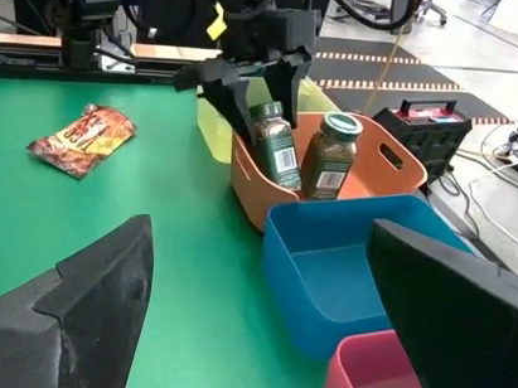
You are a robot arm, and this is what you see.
**To slide the brown crinkly sachet at [85, 142] toward the jar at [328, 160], which way do I push it, right or left, from the camera's view?**
right

**If the brown crinkly sachet at [85, 142] stays put and the jar is nudged so they separate, which way is the jar nudged, right or left, as the camera sees it?**
right

